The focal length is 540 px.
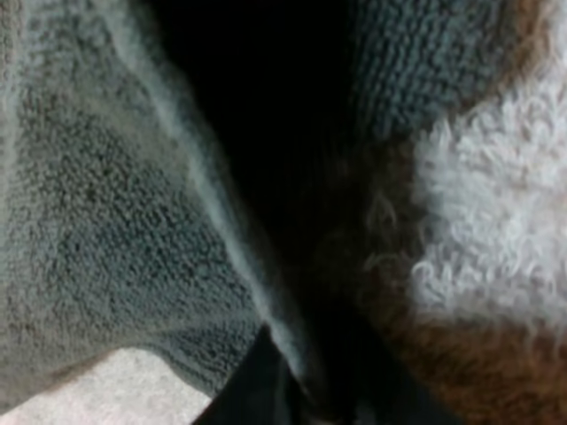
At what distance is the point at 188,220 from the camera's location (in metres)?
0.13

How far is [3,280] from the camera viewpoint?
0.560 ft

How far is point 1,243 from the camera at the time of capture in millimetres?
164
